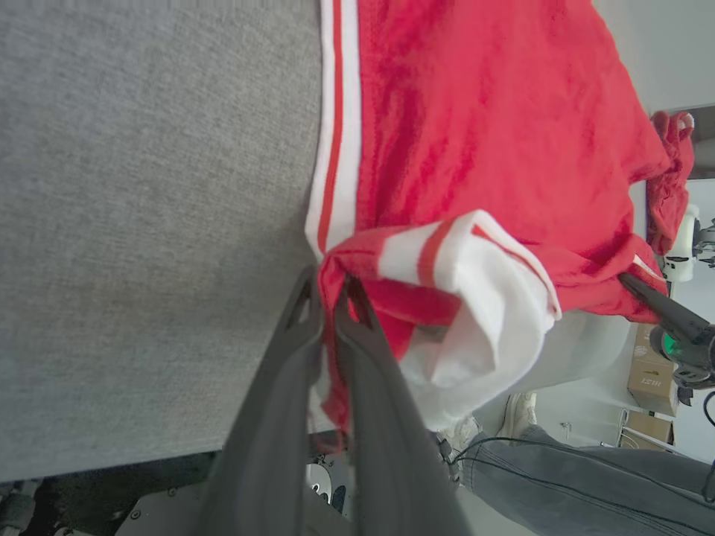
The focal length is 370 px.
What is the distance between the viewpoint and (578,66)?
0.263m

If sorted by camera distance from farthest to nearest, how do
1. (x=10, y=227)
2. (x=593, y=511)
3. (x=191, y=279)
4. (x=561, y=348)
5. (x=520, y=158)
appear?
1. (x=593, y=511)
2. (x=561, y=348)
3. (x=520, y=158)
4. (x=191, y=279)
5. (x=10, y=227)

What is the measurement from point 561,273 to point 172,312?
10.83 inches

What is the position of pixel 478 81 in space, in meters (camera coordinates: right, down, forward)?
(0.061, -0.095, 0.183)

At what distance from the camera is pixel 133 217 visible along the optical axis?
9.1 centimetres

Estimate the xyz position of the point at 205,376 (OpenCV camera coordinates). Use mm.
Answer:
(-53, 38, 122)

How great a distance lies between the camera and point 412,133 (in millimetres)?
152

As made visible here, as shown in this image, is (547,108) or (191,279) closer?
(191,279)

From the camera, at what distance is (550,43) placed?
0.768 feet

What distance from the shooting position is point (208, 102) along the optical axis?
98mm

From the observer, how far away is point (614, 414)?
2254mm

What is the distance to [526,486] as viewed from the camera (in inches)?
30.25

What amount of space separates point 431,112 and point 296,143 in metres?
0.069

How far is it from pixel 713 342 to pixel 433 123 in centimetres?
37.4

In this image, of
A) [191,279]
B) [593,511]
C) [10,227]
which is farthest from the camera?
[593,511]

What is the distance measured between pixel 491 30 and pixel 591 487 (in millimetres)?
852

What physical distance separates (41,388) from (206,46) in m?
0.106

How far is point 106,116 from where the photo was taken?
0.081 m

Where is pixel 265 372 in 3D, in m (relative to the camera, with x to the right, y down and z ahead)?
(-0.018, 0.020, 0.069)

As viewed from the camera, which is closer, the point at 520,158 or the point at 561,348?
the point at 520,158

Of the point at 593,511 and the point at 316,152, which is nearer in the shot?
the point at 316,152

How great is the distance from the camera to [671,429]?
2288mm
